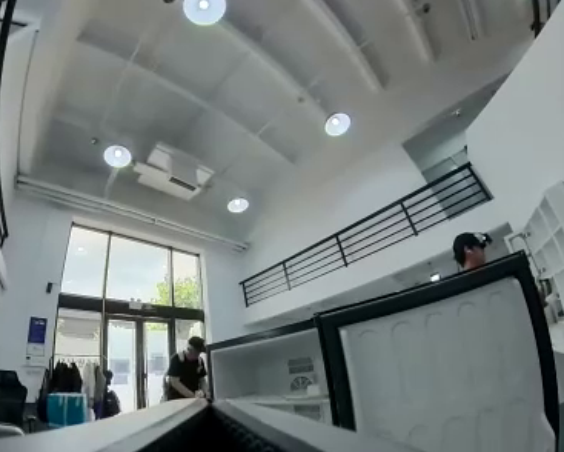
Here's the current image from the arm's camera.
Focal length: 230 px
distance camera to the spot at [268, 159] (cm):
570
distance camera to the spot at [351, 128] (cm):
554
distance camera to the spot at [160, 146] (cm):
403
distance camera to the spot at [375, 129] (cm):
521
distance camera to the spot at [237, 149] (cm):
526
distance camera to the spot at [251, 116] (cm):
480
